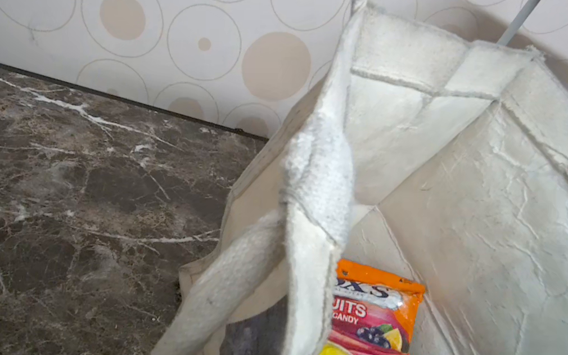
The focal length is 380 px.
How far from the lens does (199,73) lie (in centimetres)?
55.8

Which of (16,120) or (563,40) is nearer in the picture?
(16,120)

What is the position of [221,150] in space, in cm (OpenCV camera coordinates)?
(-9.3, -3.6, 54.2)

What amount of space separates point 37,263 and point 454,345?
360 mm

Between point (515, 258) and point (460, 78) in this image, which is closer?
point (460, 78)

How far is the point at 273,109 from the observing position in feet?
2.027

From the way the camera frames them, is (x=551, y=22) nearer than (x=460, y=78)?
No

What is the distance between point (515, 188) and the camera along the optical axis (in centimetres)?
26.1

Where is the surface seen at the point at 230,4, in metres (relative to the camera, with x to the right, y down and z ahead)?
(-0.074, -0.216, 0.505)

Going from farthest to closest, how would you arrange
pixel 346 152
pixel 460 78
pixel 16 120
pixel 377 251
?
pixel 16 120, pixel 377 251, pixel 460 78, pixel 346 152

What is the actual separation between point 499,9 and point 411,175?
1.298 feet

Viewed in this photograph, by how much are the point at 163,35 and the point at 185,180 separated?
0.648 feet

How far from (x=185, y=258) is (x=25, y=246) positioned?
0.150m

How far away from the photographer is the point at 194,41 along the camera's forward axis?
1.735 ft

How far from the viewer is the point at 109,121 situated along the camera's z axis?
19.15 inches

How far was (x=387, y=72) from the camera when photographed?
20.2 cm

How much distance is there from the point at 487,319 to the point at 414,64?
0.186 m

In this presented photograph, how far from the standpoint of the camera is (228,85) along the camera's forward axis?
57.8cm

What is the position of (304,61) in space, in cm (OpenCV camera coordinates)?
(2.8, -16.2, 57.5)

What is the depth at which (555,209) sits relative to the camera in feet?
0.815

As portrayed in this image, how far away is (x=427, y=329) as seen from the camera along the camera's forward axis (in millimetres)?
312

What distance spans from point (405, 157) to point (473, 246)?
0.080 meters

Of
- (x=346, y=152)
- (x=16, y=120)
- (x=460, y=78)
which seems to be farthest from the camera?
(x=16, y=120)
